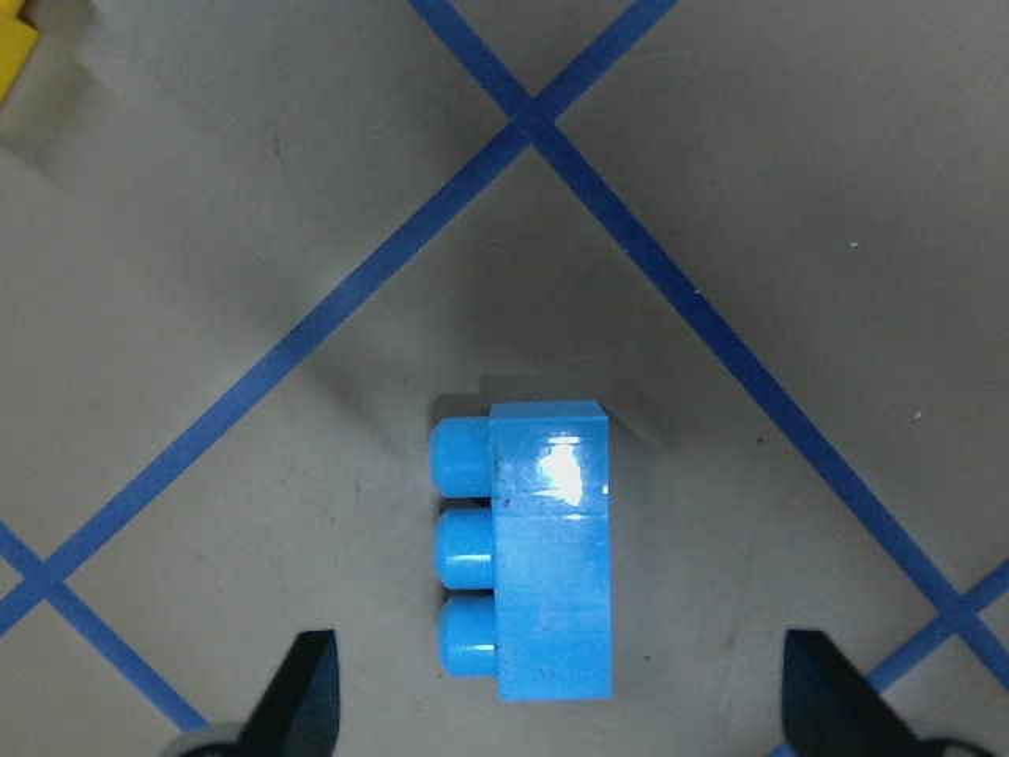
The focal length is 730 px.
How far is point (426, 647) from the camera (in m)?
0.26
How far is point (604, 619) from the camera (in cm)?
22.9
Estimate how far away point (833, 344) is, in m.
0.25
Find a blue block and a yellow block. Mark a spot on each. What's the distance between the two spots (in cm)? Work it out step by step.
Blue block: at (533, 548), depth ≈ 22.6 cm
Yellow block: at (19, 38), depth ≈ 22.9 cm
Gap in the image plane ≈ 22.7 cm
Depth gap = 22.9 − 22.6 = 0.3 cm
Straight-line distance = √(gap in the image plane² + depth gap²) = √(22.7² + 0.3²) = 22.7 cm
